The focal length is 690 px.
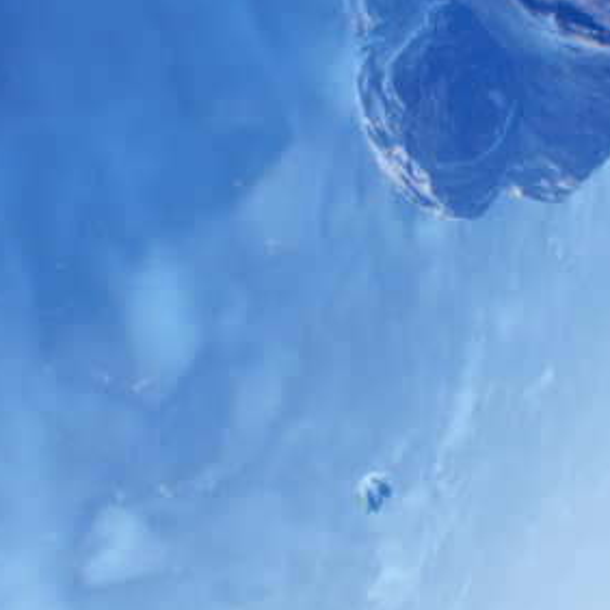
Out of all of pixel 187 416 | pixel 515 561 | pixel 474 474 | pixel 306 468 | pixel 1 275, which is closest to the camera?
pixel 1 275

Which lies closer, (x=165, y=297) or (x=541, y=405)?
(x=165, y=297)

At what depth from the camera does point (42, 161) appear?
977 centimetres

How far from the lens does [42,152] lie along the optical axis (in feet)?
31.9

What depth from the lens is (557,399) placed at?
2585 centimetres

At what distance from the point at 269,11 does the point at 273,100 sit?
1405 mm

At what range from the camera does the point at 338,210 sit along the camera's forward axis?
44.3 feet

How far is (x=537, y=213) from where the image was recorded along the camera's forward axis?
18200mm

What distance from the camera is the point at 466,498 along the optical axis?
24624 mm

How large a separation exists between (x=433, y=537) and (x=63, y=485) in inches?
598

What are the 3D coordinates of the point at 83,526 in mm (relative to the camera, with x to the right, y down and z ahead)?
(-3749, 3885, 13654)

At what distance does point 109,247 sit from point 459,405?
13.0 m

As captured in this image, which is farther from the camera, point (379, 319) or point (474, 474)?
point (474, 474)

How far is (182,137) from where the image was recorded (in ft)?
35.3

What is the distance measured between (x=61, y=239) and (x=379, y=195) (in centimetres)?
612

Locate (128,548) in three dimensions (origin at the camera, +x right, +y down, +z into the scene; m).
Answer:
(-3.21, 4.65, 14.71)

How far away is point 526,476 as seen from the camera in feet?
91.0

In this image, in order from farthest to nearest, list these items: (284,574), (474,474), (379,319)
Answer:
(474,474)
(284,574)
(379,319)

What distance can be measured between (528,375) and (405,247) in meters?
10.1

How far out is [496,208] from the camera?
16845 millimetres

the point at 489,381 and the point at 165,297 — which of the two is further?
the point at 489,381

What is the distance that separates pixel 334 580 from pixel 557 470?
13.7 m

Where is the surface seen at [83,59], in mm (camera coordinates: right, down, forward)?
(-2736, -3178, 9373)
